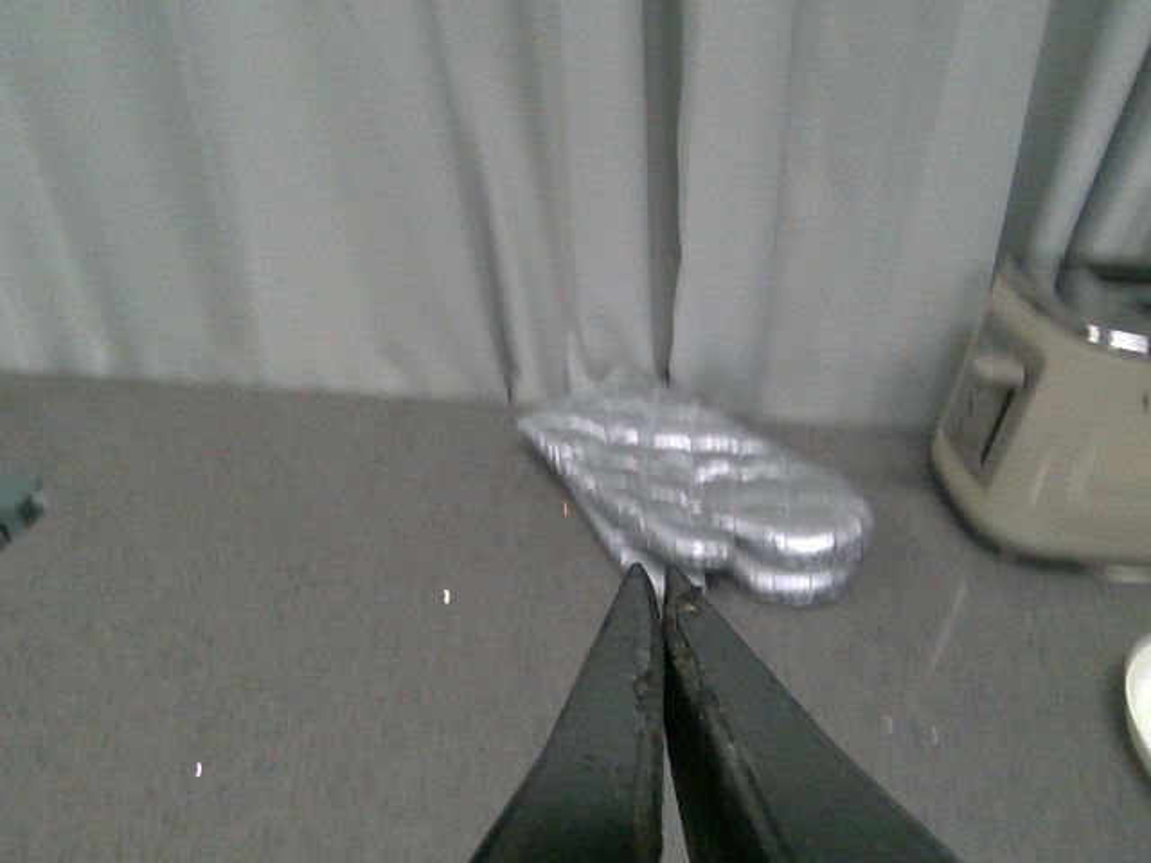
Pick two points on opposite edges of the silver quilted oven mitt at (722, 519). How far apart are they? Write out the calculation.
Actual size ≈ 27.8 cm
Edge pixels: (524, 417), (846, 583)
Size in the image = √((846 − 524)² + (583 − 417)²) = 362 px
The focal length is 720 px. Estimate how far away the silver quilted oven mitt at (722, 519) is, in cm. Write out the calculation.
Distance from the camera = focal length × actual size / size in the image = 720 × 27.8 / 362 = 55.3 cm
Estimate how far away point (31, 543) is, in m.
0.511
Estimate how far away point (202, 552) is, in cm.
50.8
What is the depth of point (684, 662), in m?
0.078
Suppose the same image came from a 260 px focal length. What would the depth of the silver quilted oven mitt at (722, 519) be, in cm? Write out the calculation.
Distance from the camera = focal length × actual size / size in the image = 260 × 27.8 / 362 = 20.0 cm
